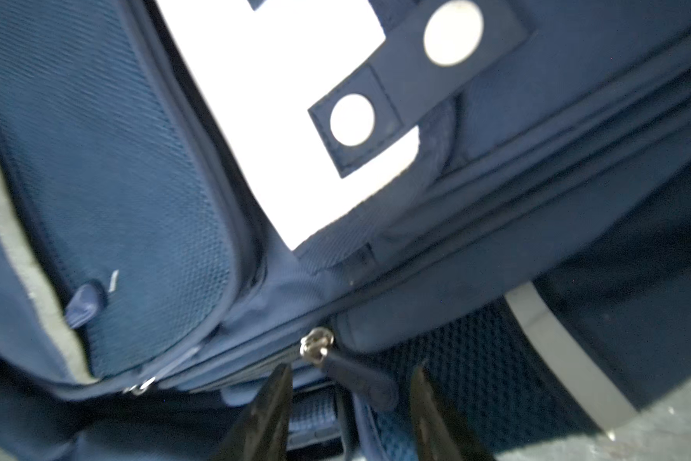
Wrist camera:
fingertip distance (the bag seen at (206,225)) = 8 cm.
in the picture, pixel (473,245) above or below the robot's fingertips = Above.
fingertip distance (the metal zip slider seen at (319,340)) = 2 cm.
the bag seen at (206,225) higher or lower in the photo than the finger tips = Higher.
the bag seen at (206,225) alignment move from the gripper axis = 5 cm left, then 4 cm up.
